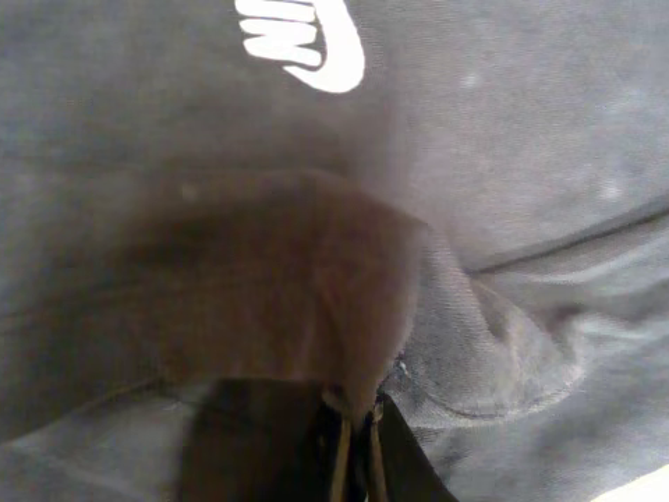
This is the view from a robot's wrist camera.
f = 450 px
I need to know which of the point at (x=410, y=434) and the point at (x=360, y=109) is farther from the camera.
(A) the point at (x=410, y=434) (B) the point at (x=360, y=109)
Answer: B
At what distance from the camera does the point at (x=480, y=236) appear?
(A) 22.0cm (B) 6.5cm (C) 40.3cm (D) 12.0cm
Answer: D
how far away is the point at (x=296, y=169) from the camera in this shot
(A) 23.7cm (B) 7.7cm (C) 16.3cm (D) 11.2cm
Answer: D
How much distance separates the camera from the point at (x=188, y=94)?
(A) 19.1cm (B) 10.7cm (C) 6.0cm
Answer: B
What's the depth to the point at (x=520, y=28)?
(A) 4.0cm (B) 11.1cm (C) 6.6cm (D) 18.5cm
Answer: B
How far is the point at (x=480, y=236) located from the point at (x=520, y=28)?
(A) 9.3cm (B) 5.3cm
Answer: B
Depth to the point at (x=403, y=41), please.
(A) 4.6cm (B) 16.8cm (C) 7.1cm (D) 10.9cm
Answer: D
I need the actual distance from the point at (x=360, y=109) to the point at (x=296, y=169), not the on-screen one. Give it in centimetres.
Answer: 2.2cm.
